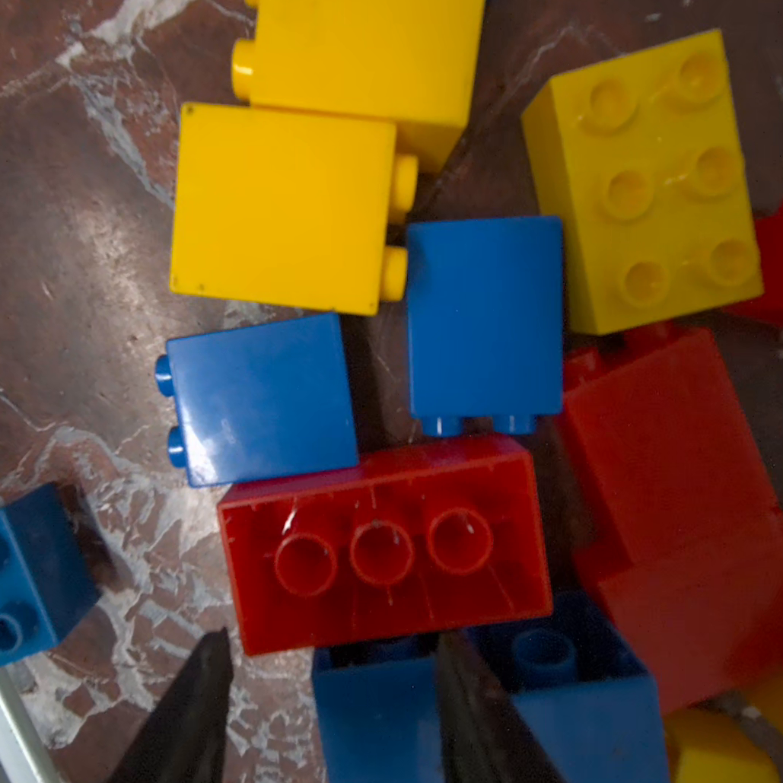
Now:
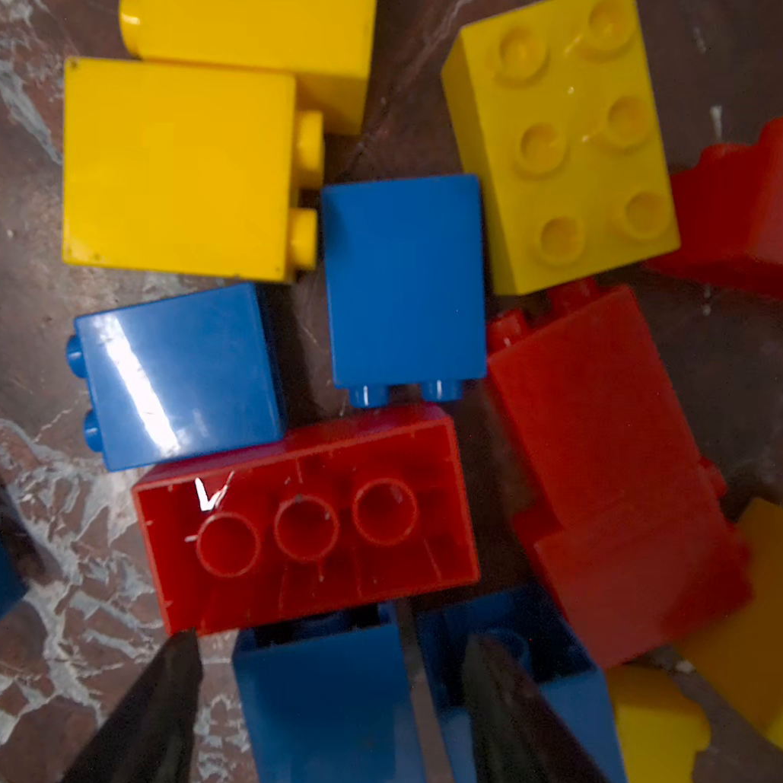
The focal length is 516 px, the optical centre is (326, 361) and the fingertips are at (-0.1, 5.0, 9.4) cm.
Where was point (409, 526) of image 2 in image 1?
[483, 556]
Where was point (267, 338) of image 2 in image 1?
[348, 368]
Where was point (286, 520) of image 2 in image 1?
[361, 544]
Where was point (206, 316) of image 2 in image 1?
[290, 345]
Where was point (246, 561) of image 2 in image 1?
[322, 581]
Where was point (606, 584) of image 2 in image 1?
[673, 624]
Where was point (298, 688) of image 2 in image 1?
[366, 710]
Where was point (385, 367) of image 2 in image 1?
[461, 399]
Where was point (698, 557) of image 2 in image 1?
[765, 603]
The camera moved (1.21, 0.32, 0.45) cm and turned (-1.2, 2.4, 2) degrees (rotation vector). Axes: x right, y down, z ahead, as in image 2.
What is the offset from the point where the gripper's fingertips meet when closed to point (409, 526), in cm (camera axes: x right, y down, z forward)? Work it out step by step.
In image 1: (483, 556)
Lens distortion: small
Without the rotation = (483, 556) rotated by (1.2, -2.4, -2) degrees = (465, 536)
Parallax in x = 465 - 409 = 56 px
Pixels from centre = 465 - 326 = 139 px
Depth = (focal length * move right - pixels from centre * move ahead) / parallax = (516 * 1.21 - 139 * 0.45) / 56 = (624.36 - 62.55) / 56 = 561.81 / 56 = 10.0 cm
Right of the camera ≈ 1.6 cm
Down from the camera ≈ 3.0 cm
Offset = (right, down, depth) - fingertips = (1.6, 3.0, 10.0) - (-0.1, 5.0, 9.4) = (1.7, -2.0, 0.6) cm
Between the fingers? maybe
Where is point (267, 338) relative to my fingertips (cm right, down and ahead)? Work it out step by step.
In image 1: (348, 368)
Lens distortion: small
Without the rotation = (348, 368) rotated by (1.2, -2.4, -2) degrees = (326, 357)
Parallax in x = 326 - 267 = 59 px
Pixels from centre = 326 - 326 = 0 px
Depth = (focal length * move right - pixels from centre * move ahead) / parallax = (516 * 1.21 - 0 * 0.45) / 59 = (624.36 - 0) / 59 = 624.36 / 59 = 10.6 cm
Right of the camera = (x - centre x) * depth / focal length = (267 - 326) * 10.6 / 516 = -1.2 cm
Down from the camera = (y - centre y) * depth / focal length = (338 - 361) * 10.6 / 516 = -0.5 cm
Offset = (right, down, depth) - fingertips = (-1.2, -0.5, 10.6) - (-0.1, 5.0, 9.4) = (-1.1, -5.5, 1.2) cm
Between the fingers? no
